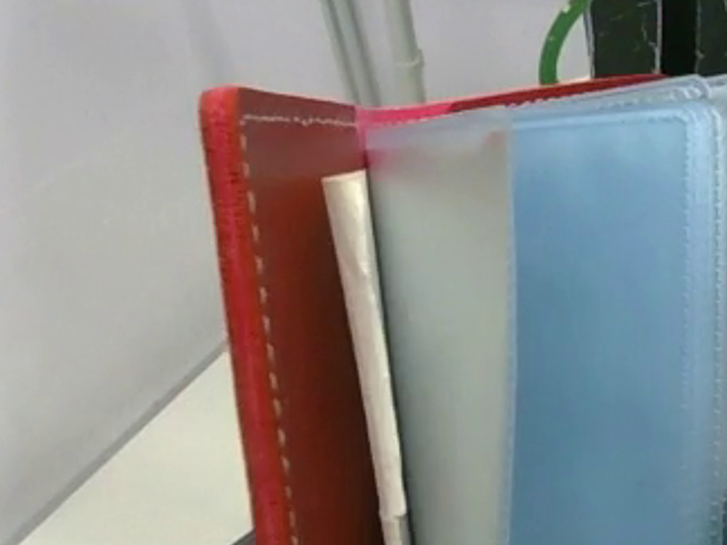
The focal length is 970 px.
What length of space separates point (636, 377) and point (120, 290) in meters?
0.88

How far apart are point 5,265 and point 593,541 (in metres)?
0.81

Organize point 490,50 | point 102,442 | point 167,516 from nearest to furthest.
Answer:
point 167,516, point 102,442, point 490,50

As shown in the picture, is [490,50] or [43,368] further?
[490,50]

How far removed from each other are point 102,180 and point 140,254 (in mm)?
80

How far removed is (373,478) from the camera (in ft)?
0.38

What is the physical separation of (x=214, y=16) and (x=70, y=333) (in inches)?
13.11

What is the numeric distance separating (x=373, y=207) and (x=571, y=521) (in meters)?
0.05

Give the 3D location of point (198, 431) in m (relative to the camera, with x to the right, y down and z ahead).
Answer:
(-0.151, 0.151, 0.943)

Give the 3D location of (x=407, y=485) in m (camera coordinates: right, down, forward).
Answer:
(0.005, 0.026, 0.116)

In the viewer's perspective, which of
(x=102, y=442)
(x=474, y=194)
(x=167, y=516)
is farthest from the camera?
(x=102, y=442)

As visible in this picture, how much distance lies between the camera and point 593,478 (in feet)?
0.42

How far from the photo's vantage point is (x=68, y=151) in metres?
0.90

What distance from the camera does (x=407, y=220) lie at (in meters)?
0.11

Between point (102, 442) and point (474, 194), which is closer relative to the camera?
point (474, 194)

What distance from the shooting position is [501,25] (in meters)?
1.02

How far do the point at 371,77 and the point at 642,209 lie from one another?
107.0 cm

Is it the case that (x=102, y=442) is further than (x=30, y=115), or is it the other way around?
(x=102, y=442)

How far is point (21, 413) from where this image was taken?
35.26 inches

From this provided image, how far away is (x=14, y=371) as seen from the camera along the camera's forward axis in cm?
88.9

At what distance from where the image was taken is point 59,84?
0.89 m

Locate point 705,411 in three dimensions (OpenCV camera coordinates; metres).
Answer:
(0.043, 0.017, 0.117)

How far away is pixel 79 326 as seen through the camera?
93.4 centimetres
